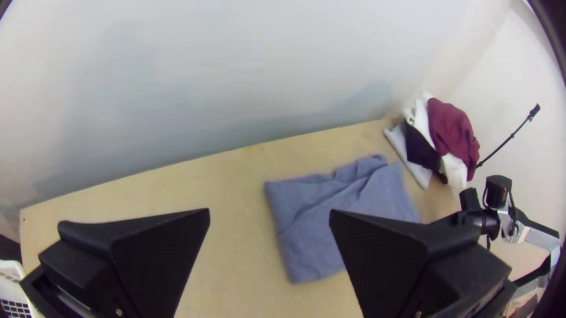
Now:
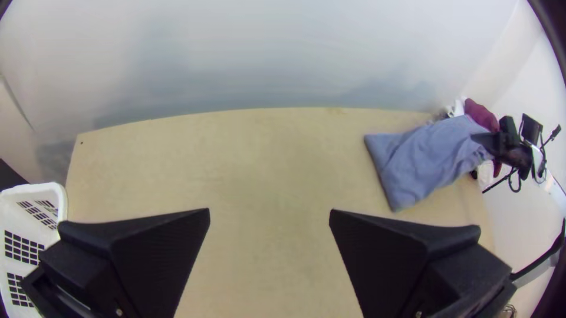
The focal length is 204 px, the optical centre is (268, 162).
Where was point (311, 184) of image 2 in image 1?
[224, 254]
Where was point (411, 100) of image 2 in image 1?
[364, 104]
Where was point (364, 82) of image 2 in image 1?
[300, 98]
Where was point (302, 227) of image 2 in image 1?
[219, 301]
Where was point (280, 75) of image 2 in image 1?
[193, 114]
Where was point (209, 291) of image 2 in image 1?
out of view
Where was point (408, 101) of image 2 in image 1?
[360, 106]
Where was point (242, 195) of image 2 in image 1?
hidden
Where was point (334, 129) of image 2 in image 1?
[254, 177]
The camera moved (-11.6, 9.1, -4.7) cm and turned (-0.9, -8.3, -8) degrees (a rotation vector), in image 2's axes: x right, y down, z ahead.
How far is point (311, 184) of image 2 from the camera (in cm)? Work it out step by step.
In image 1: (224, 254)
Lens distortion: too large to triangulate
Depth ≈ 34.1 cm
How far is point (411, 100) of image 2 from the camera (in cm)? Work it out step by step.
In image 1: (364, 104)
Lens distortion: too large to triangulate
Depth ≈ 67.0 cm
